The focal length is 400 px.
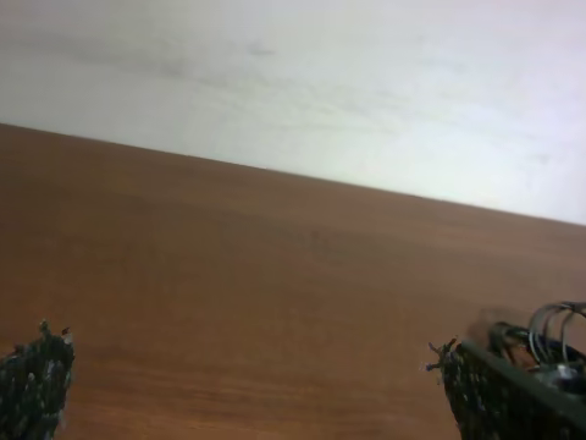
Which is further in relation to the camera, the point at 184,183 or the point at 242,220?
the point at 184,183

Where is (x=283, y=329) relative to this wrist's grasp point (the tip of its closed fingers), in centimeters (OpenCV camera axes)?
(-0.1, 6.0, 24.5)

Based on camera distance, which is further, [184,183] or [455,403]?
[184,183]

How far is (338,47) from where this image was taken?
1.796 ft

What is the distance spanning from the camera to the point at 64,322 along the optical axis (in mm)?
294

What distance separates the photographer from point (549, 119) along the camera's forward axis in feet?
1.97

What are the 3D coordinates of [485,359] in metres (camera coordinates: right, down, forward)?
(0.041, 0.030, 0.086)

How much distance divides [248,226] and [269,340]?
17.4cm

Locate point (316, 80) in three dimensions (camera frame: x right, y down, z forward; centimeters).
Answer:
(3.3, -20.0, 56.9)

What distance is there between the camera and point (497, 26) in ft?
1.76

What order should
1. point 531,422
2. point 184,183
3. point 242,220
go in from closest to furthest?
point 531,422, point 242,220, point 184,183

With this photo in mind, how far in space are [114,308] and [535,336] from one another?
380 millimetres

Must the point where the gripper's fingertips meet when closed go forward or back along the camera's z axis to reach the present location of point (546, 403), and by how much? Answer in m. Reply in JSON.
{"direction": "back", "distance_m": 0.025}

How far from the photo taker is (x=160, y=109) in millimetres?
587

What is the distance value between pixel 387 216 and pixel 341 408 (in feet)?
1.09

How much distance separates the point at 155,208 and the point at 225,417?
0.906ft

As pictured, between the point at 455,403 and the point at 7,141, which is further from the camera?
the point at 7,141

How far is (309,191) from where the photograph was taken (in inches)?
23.29

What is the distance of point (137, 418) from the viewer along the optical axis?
0.805 ft

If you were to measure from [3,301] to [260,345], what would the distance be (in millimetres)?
208

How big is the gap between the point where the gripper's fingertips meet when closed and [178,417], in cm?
19.6

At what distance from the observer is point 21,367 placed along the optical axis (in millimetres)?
72

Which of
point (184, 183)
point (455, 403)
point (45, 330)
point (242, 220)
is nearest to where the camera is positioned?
point (455, 403)

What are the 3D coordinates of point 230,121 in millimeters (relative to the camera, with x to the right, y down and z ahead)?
(-96, -149, 598)

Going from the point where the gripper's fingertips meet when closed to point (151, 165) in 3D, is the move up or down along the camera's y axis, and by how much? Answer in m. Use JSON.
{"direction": "up", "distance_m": 0.112}

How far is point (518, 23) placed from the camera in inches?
21.11

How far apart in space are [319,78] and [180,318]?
39.6 cm
